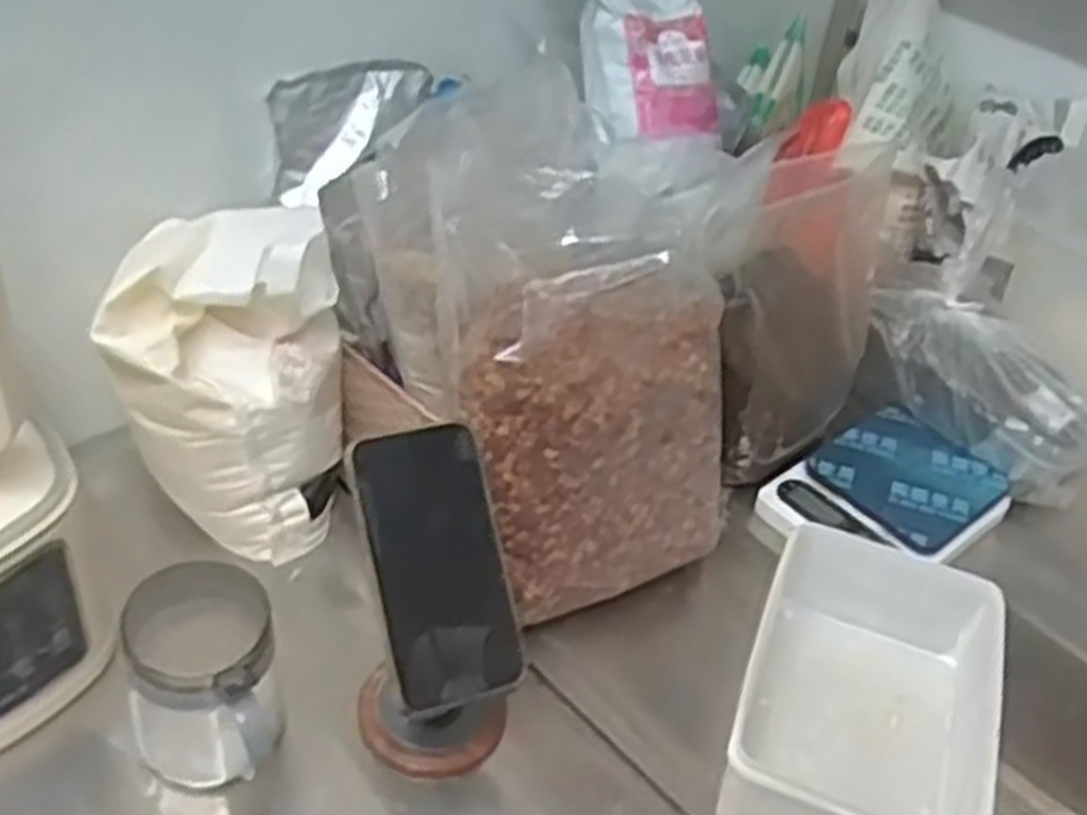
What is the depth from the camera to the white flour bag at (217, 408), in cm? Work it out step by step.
Edges: (251, 207), (251, 560)
Actual span across the view ≈ 24.5 cm
Span in the image = 560 - 207 = 353 px
Focal length ≈ 1110 px
Distance from the camera = focal length · actual span / span in the image = 1110 · 24.5 / 353 = 77.0 cm
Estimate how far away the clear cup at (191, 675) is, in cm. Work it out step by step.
Edges: (187, 561), (216, 787)
Actual span across the view ≈ 13.3 cm
Span in the image = √((216 - 187)² + (787 - 561)²) = 228 px
Distance from the camera = focal length · actual span / span in the image = 1110 · 13.3 / 228 = 64.8 cm
